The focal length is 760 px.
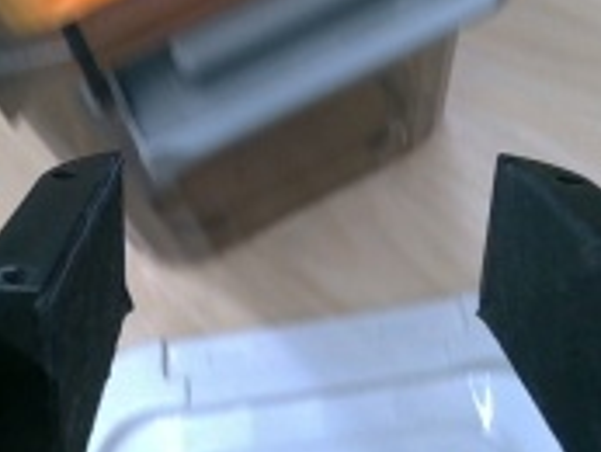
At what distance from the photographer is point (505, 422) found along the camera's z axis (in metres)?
0.226

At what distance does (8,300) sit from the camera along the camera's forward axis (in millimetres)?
67

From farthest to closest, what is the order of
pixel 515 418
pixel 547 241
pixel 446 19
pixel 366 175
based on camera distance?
pixel 366 175 > pixel 515 418 > pixel 446 19 > pixel 547 241

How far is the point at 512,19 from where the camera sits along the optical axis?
0.305 metres

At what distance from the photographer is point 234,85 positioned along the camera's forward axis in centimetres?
16.7

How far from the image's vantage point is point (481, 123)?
11.05 inches

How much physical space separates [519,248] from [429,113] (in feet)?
0.562

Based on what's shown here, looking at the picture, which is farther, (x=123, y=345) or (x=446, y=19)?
(x=123, y=345)

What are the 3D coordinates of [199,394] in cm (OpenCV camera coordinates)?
(-3.2, 5.2, 23.8)

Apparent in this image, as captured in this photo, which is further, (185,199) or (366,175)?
(366,175)

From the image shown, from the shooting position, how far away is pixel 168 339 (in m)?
0.251

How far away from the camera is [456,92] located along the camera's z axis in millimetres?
290

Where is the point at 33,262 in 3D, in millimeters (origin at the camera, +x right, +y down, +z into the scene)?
(-26, 4, 72)

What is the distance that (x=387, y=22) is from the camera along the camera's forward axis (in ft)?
0.537

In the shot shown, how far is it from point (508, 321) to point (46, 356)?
0.058 m

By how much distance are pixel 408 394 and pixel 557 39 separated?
153 mm

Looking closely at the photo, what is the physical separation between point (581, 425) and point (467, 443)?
0.147 meters

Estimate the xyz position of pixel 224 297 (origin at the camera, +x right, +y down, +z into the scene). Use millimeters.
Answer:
(-26, 24, 257)

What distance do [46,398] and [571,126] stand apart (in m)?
0.242

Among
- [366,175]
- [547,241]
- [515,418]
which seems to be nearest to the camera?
[547,241]

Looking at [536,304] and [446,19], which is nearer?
[536,304]

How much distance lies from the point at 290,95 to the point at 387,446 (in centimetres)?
11.8

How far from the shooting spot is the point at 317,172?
255 mm
